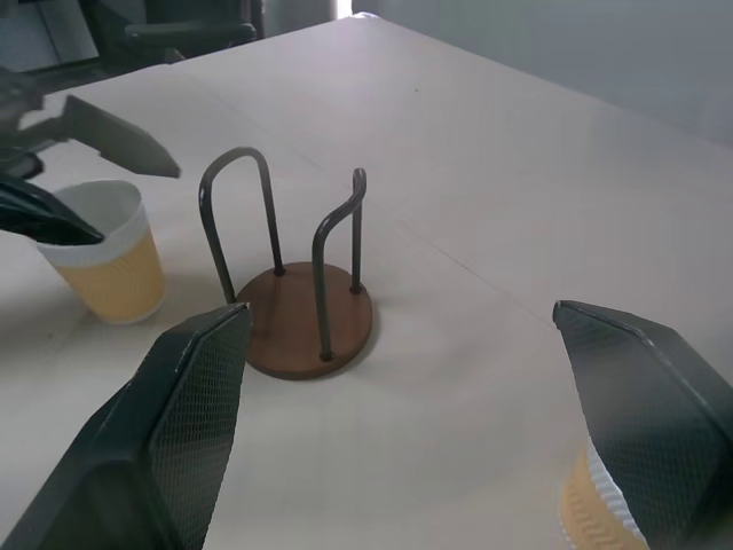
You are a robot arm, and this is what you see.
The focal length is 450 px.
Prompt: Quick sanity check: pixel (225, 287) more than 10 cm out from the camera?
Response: yes

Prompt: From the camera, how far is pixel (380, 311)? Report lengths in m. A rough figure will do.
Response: Maybe 0.33 m.

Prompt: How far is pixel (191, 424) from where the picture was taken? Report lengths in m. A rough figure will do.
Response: It's about 0.07 m away.

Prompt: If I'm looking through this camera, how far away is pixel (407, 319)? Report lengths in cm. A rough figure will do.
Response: Somewhere near 33 cm.

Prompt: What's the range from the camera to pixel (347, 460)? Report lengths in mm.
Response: Roughly 258 mm from the viewpoint.

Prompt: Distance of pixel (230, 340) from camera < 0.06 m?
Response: no

